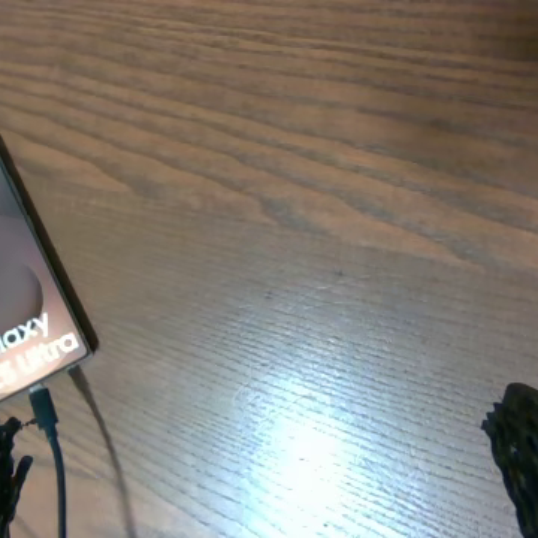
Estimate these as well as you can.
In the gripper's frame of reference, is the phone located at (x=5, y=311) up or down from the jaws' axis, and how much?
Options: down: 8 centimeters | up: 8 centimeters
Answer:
down: 8 centimeters
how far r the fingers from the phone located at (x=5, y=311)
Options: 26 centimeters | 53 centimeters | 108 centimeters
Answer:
26 centimeters
